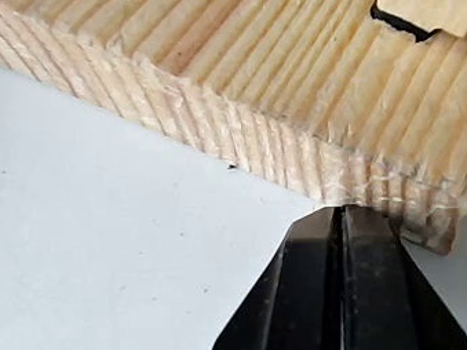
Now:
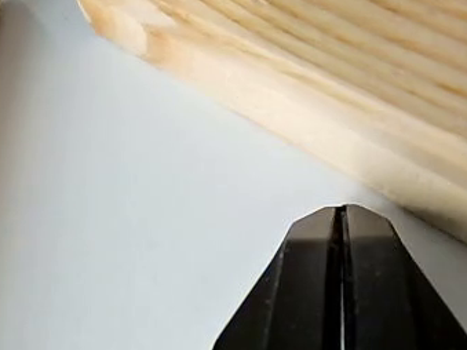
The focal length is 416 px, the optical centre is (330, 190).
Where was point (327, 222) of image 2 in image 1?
on the gripper
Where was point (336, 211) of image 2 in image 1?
on the gripper
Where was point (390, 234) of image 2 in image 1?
on the gripper
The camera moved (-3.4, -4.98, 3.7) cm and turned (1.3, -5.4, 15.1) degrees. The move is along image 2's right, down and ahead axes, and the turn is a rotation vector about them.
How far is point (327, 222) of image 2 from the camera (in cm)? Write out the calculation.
In image 1: it moves with the camera, so can't triangulate
Depth by eye ≈ 8.7 cm
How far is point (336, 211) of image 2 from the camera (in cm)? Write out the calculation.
In image 1: it moves with the camera, so can't triangulate
Depth by eye ≈ 9.2 cm
